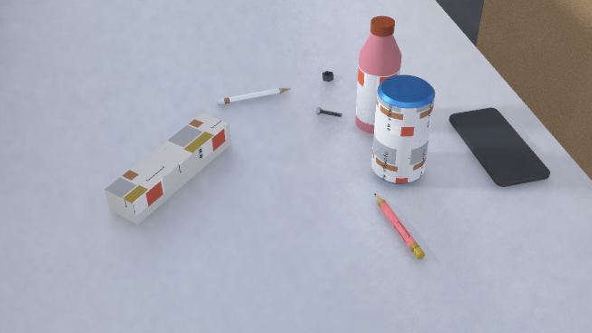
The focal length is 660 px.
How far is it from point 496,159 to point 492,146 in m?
0.026

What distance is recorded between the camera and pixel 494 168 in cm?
82.7

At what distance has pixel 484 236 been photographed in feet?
2.463

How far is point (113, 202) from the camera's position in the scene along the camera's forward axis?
77.2 cm

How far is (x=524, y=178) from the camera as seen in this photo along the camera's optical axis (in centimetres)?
81.3

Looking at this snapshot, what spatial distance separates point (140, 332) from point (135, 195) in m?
0.167

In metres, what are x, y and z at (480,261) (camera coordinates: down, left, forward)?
(0.103, -0.199, 0.722)

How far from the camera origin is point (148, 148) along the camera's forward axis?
0.879m

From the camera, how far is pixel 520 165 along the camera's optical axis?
0.831 m

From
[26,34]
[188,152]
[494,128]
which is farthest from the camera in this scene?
[26,34]

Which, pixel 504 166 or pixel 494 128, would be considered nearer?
pixel 504 166

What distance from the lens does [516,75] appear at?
2.042 m

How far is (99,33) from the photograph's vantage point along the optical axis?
112.4 cm

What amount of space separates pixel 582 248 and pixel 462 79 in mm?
348

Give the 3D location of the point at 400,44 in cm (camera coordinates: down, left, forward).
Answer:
(-20.1, -17.2, 108.1)

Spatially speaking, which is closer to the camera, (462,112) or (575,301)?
(575,301)

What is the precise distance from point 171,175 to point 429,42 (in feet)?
1.699
